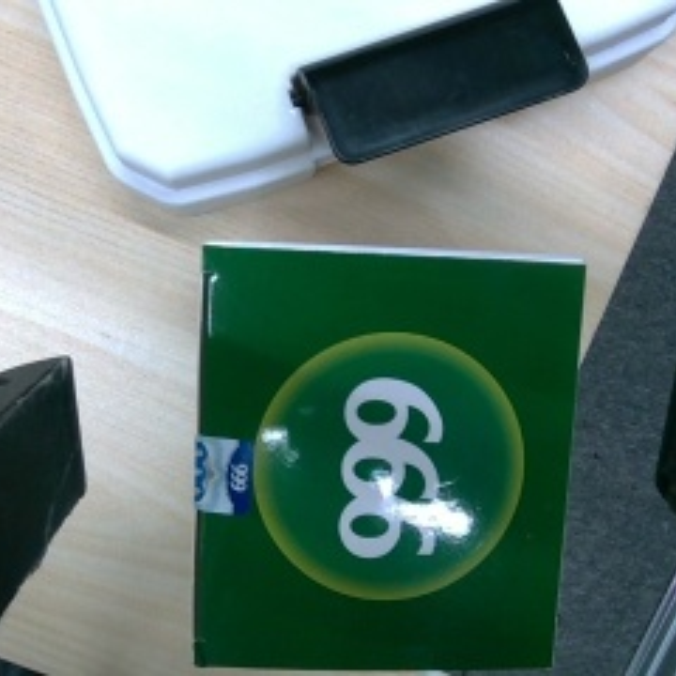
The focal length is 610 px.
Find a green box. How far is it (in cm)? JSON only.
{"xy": [387, 356], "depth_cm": 11.8}
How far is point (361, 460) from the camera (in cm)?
12.0
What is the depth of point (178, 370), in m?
0.19
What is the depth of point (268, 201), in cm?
19.0
